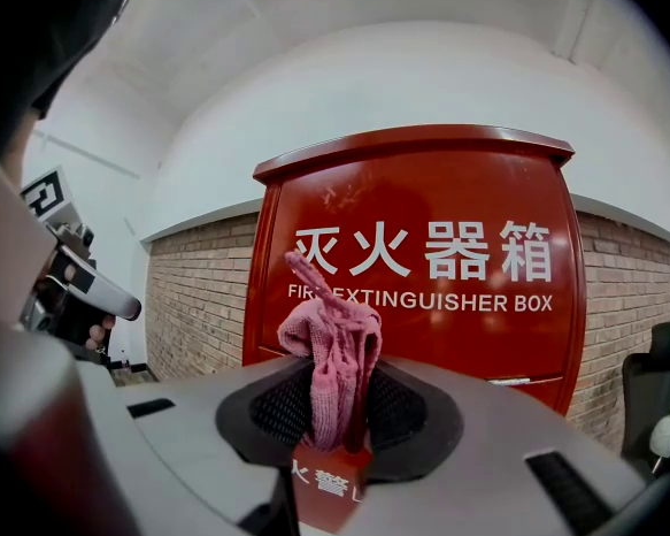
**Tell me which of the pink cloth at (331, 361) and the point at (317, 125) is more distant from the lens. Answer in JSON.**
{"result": "point at (317, 125)"}

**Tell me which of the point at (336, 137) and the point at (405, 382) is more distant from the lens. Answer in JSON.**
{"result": "point at (336, 137)"}

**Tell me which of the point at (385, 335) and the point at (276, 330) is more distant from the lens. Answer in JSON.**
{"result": "point at (276, 330)"}

